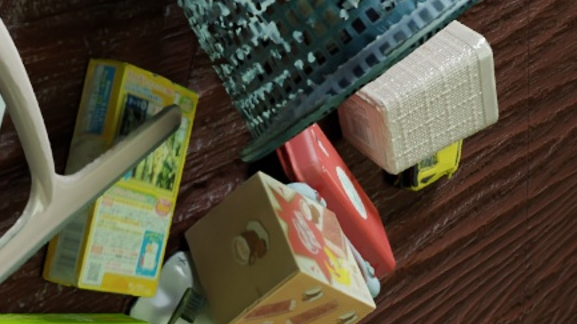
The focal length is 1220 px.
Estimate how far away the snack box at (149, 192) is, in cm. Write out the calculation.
Endpoints: (140, 67), (91, 291)
Physical span ≈ 14.5 cm
Apparent span = √((140 − 91)² + (291 − 67)²) = 229 px
Distance = focal length × physical span ÷ apparent span = 1220 × 14.5 ÷ 229 = 77.2 cm
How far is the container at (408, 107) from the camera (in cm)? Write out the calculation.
Endpoints: (352, 145), (489, 45)
Physical span ≈ 14.3 cm
Apparent span = √((489 − 352)² + (145 − 45)²) = 170 px
Distance = focal length × physical span ÷ apparent span = 1220 × 14.3 ÷ 170 = 102.6 cm
